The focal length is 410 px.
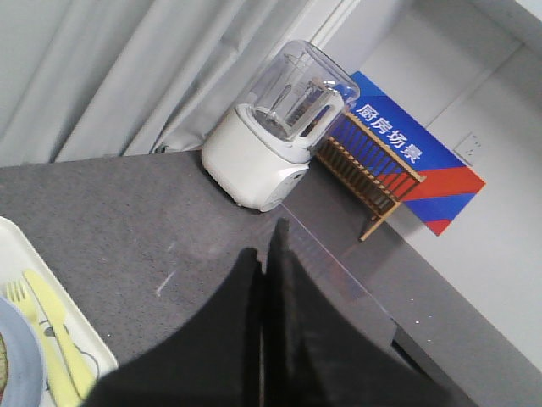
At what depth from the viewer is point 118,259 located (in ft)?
2.037

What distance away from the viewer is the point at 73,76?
585 mm

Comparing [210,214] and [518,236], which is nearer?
[210,214]

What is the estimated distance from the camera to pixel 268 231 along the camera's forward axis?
964 millimetres

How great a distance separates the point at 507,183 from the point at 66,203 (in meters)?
1.391

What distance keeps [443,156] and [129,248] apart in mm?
1156

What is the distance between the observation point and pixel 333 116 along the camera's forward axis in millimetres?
974

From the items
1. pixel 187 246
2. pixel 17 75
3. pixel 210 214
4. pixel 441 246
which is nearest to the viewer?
pixel 17 75

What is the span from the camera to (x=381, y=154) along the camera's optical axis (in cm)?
127.3

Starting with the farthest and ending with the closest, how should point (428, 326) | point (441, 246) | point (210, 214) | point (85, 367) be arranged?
point (441, 246) > point (428, 326) > point (210, 214) > point (85, 367)

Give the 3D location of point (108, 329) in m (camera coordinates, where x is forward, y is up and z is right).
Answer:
(0.526, -0.182, -0.205)

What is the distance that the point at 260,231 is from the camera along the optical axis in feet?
3.099

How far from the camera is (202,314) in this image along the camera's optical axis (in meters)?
0.084

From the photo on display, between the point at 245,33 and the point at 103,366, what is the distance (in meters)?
0.627

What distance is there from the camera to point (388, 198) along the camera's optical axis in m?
1.348

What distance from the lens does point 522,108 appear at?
140.8 cm

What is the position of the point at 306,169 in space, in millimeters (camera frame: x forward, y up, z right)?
(994, 37, 84)

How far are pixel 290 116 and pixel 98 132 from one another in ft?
1.390

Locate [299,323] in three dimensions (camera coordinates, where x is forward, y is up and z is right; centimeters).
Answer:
(8.0, -2.7, 0.5)

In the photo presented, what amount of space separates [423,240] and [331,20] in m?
0.923

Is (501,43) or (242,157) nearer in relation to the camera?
(242,157)

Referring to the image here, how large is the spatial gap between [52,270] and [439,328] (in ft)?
3.374

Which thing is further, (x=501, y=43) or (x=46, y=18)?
(x=501, y=43)
